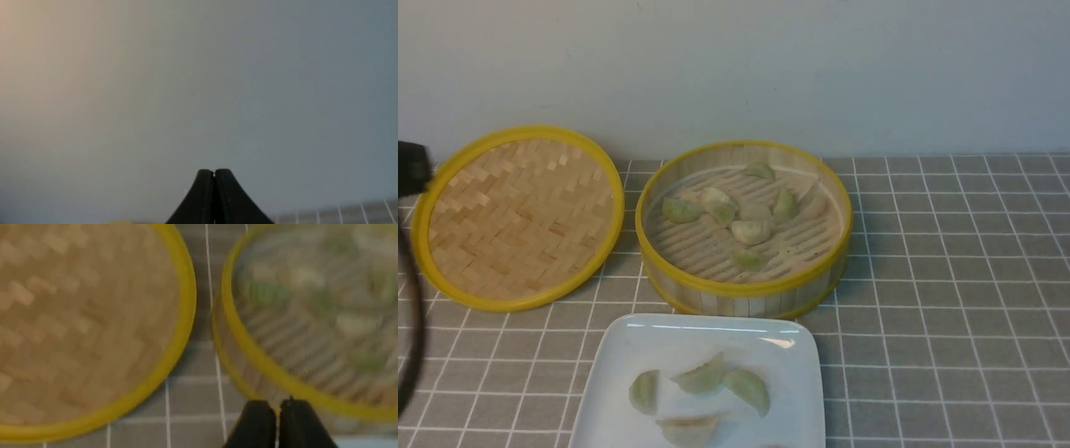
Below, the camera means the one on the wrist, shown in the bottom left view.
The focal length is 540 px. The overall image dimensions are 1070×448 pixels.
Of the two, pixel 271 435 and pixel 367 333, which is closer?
pixel 271 435

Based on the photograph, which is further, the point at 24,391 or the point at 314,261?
the point at 314,261

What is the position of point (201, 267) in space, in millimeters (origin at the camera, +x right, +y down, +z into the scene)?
(2, -72, 572)

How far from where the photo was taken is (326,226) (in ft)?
1.830

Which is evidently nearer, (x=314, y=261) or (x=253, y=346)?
(x=253, y=346)

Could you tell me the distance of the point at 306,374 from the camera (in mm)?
462

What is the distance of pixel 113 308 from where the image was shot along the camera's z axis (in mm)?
488

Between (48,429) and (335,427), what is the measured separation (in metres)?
0.227

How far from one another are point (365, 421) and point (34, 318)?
0.941 feet

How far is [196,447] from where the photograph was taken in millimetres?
459

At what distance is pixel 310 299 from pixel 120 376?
0.622 ft

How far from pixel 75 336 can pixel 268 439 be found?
0.397 m

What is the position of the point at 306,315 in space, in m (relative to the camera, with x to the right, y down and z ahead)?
(0.103, -0.019, 0.505)

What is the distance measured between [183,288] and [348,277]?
0.172 m

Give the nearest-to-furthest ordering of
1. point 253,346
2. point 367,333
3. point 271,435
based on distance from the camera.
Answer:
point 271,435 < point 253,346 < point 367,333

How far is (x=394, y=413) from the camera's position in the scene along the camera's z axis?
16.64 inches

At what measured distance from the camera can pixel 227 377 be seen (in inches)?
19.67

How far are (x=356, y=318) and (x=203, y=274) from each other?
0.546 feet

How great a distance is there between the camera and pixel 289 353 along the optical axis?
18.65 inches

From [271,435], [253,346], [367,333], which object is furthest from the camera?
[367,333]

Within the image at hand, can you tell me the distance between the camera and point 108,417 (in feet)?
1.473

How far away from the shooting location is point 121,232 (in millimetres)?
504

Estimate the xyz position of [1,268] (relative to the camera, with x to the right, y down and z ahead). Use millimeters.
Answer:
(-165, -58, 479)
